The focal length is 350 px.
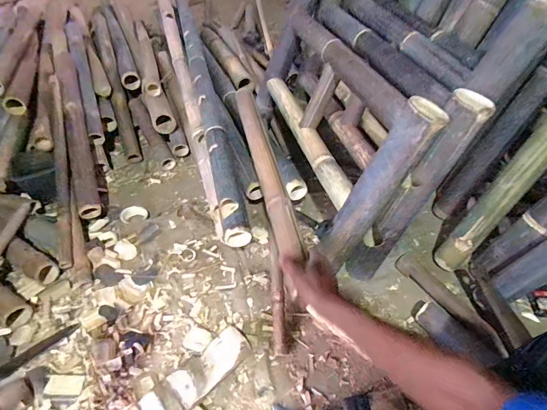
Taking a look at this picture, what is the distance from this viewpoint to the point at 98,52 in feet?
4.570

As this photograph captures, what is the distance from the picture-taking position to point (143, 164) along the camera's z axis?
3.806ft

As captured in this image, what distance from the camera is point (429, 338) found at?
2.392 ft

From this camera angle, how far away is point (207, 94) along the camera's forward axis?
1.119 m

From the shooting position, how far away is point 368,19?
37.67 inches

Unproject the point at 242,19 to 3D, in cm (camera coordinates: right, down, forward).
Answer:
(-17.4, -105.3, 198.7)

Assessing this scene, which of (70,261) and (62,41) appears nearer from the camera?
(70,261)

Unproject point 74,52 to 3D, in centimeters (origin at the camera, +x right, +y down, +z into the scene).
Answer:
(-69.9, -53.8, 125.8)

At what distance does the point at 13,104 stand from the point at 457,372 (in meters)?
1.159

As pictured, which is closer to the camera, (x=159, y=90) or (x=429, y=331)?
(x=429, y=331)

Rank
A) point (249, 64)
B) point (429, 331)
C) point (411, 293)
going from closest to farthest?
point (429, 331)
point (411, 293)
point (249, 64)

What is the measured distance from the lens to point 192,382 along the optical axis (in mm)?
640

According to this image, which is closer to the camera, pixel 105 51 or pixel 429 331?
pixel 429 331

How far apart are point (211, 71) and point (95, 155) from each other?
52.2 centimetres

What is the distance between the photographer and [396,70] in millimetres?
725

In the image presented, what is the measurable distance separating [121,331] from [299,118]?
0.666m

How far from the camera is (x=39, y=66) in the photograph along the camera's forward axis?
1176 millimetres

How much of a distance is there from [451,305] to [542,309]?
214mm

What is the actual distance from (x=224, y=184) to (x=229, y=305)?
285mm

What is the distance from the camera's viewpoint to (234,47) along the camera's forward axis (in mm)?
1447

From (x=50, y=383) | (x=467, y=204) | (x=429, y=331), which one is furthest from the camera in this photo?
(x=467, y=204)

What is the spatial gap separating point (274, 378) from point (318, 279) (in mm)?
264

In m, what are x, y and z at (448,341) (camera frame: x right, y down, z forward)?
(0.365, 0.284, 0.707)
